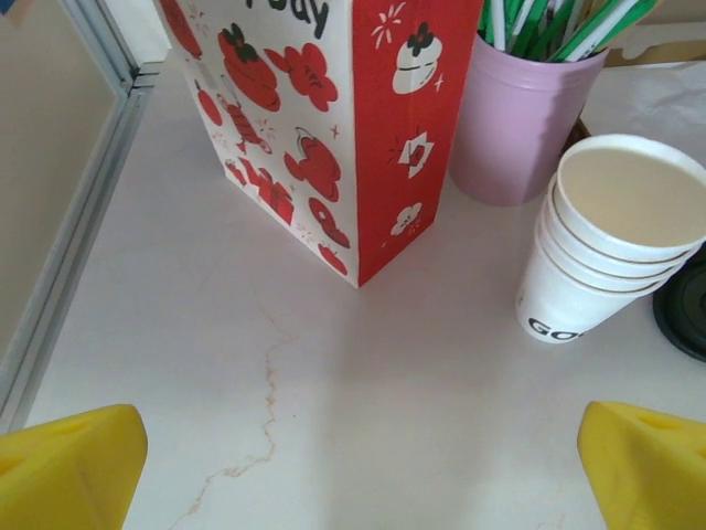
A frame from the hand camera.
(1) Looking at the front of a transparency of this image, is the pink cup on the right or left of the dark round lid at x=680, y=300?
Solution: left
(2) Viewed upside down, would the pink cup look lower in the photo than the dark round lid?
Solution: yes
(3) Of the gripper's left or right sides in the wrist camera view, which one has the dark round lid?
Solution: right
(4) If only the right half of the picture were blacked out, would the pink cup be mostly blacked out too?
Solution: yes
